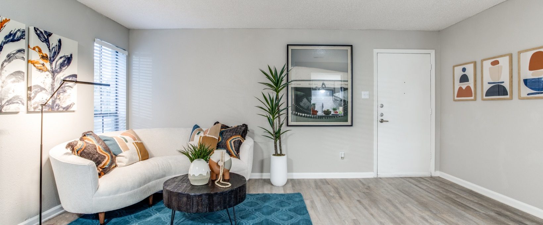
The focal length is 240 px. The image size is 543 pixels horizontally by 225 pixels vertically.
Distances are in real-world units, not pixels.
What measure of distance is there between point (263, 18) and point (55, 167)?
277cm

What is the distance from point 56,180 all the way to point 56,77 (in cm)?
104

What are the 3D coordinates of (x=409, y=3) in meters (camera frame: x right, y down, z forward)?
(1.61, -1.27, 2.82)

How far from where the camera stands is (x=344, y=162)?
379cm

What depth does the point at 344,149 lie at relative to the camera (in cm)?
379

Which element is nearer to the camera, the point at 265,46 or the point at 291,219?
the point at 291,219

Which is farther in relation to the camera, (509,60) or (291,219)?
(509,60)

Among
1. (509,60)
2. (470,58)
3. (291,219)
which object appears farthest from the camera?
(470,58)

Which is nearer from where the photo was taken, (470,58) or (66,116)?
(66,116)

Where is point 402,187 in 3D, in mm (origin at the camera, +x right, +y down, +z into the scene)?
(1790, 1023, 3316)

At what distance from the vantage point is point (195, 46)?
12.2 ft

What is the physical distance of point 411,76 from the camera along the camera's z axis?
12.5 feet

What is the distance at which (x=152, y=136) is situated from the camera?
10.7 feet

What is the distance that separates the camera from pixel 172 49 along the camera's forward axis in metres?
3.71

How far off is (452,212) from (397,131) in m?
1.49

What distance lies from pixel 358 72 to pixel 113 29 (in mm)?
3622

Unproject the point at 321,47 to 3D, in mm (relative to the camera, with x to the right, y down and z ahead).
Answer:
(767, -1001, 3723)

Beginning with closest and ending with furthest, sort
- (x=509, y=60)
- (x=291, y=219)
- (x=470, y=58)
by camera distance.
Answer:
(x=291, y=219) → (x=509, y=60) → (x=470, y=58)

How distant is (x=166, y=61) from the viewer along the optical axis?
146 inches

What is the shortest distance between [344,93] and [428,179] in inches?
71.7

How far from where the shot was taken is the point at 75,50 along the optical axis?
266 cm

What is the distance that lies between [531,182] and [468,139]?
0.84 meters

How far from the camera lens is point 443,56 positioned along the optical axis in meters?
3.74
